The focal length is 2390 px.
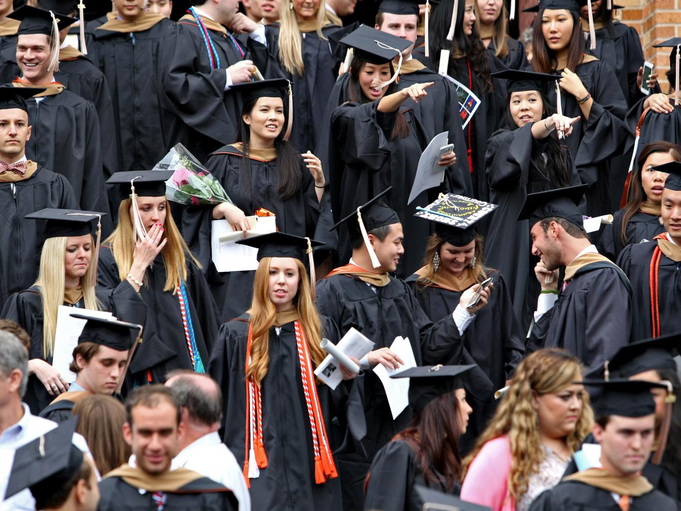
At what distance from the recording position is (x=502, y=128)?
56.2ft

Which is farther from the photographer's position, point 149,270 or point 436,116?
point 436,116

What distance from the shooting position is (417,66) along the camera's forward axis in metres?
18.1

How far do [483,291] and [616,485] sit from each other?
16.6ft

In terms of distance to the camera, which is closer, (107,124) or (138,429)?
(138,429)

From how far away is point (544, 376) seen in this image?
971 centimetres

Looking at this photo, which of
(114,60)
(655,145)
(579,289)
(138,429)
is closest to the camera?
(138,429)

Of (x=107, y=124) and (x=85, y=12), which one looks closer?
(x=107, y=124)

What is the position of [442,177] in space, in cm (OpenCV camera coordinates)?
(71, -54, 1657)

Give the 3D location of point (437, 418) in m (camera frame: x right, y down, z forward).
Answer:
(0.43, 0.71, 10.46)

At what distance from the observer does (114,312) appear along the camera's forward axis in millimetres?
13354

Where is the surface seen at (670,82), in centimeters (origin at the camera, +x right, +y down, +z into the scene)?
(253, -132, 1831)

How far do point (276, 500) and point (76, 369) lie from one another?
53.2 inches

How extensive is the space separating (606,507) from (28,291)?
17.5 feet

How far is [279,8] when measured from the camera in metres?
20.4

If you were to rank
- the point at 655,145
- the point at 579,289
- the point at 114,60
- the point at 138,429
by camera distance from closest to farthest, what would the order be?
the point at 138,429 < the point at 579,289 < the point at 655,145 < the point at 114,60

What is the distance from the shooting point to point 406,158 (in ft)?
55.4

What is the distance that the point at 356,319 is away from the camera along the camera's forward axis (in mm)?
13696

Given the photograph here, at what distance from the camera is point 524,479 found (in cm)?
939

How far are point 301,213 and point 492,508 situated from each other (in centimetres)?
724

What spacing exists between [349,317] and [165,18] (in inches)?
232

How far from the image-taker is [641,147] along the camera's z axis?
1765 centimetres

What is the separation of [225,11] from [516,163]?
11.8 feet
